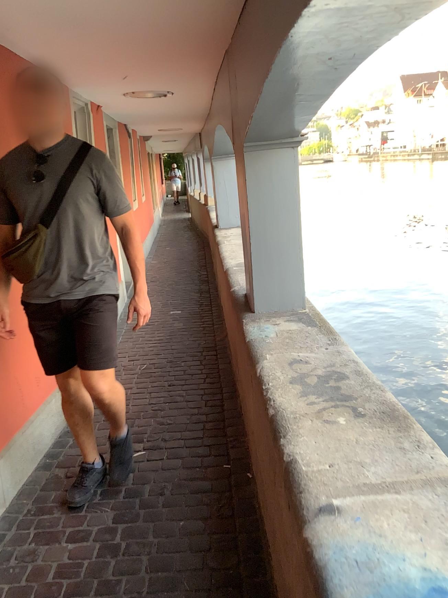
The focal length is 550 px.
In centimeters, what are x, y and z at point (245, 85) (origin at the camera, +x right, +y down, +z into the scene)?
(8, -82, 211)

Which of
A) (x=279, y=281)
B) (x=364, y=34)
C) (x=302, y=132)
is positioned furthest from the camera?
(x=279, y=281)

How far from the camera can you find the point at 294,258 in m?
2.80

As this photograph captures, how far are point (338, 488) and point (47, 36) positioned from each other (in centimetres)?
216

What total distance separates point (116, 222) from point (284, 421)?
3.56 feet

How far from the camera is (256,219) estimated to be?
2.76m

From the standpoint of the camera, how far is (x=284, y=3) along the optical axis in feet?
4.06

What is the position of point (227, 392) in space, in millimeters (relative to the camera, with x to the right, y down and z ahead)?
(23, 567, 3336)

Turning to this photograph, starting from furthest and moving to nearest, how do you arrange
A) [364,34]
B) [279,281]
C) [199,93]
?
[199,93] → [279,281] → [364,34]

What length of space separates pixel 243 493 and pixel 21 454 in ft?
3.36

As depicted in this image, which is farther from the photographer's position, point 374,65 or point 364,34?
point 374,65

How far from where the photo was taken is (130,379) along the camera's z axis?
12.0 feet

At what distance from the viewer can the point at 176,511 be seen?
7.42ft

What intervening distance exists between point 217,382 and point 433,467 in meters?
2.21

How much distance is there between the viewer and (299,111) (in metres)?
2.10

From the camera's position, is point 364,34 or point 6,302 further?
point 6,302

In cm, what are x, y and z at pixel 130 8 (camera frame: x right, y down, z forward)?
(-34, -106, 200)

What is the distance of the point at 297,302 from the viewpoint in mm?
2854

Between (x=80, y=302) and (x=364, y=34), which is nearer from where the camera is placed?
(x=364, y=34)

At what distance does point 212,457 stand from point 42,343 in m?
0.99

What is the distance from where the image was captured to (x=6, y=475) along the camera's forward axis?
7.76ft

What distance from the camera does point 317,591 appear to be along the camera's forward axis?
1049 millimetres

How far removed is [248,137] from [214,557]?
1.80 meters
